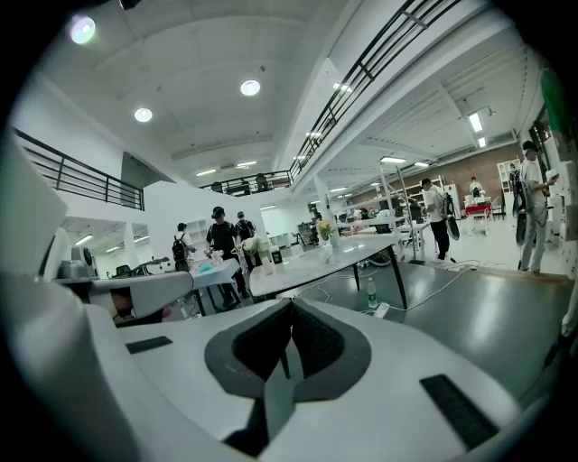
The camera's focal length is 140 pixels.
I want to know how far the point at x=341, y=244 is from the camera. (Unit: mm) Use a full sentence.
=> Seen from the camera, the point at x=341, y=244 lies at a depth of 1336 millimeters.
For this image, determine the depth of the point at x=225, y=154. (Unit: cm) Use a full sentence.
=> From the lens, the point at x=225, y=154 is about 564.5 centimeters away.
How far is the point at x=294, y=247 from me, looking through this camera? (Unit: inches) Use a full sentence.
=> The estimated depth of the point at x=294, y=247 from the camera is 51.4 inches.
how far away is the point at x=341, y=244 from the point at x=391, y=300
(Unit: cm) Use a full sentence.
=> The distance of the point at x=391, y=300 from the point at x=341, y=244 is about 87.6 centimeters.
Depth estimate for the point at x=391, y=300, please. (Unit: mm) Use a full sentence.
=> The point at x=391, y=300 sits 1220 millimeters from the camera.
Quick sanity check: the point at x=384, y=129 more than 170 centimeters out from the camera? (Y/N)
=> Y
